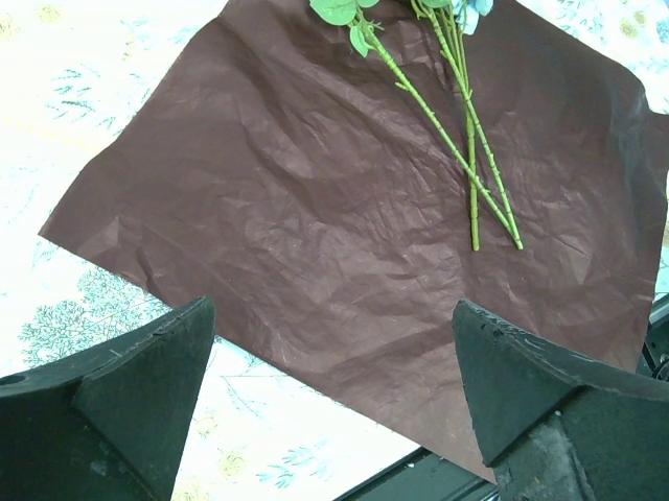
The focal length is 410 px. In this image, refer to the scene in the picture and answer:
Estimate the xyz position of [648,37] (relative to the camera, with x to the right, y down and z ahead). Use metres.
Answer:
(0.455, -0.317, 0.589)

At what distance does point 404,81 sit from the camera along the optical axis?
1.326 feet

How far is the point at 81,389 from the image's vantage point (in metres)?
0.072

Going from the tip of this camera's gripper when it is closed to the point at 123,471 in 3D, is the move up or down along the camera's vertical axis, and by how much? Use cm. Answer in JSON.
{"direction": "down", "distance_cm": 2.8}

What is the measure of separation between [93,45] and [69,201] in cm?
14.4

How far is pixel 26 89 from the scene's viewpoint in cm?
32.5

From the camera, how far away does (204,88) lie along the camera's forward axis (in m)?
0.366

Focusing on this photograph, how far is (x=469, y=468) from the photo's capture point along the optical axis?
1.190 ft

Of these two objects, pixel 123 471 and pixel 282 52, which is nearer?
pixel 123 471

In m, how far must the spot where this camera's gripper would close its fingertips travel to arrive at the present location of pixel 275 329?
0.203

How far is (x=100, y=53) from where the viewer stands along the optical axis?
0.349 meters

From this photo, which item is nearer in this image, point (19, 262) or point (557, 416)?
point (557, 416)

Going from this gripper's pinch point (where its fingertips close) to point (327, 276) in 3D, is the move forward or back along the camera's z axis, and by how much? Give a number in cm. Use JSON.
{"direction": "forward", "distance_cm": 21.6}

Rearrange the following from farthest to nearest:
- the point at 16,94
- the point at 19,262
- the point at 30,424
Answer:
the point at 16,94, the point at 19,262, the point at 30,424

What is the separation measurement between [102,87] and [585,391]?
401 mm

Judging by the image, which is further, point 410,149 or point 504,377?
point 410,149

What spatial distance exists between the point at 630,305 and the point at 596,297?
4.5cm

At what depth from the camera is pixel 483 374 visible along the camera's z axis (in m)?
0.116

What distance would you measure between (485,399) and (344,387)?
0.246 meters

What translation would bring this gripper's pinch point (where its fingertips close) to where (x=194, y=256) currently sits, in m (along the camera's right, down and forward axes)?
(-0.114, -0.018, 0.186)

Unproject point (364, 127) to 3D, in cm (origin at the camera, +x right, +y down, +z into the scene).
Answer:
(2.8, -12.7, 40.7)

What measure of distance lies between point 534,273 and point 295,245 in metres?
0.259

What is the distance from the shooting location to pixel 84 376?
77 mm

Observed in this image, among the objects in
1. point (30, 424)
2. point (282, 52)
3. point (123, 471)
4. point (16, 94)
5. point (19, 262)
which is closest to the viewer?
point (30, 424)

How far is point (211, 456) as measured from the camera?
0.308 metres

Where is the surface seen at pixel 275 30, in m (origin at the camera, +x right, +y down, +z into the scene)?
(-0.060, -0.221, 0.399)

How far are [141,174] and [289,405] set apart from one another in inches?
8.92
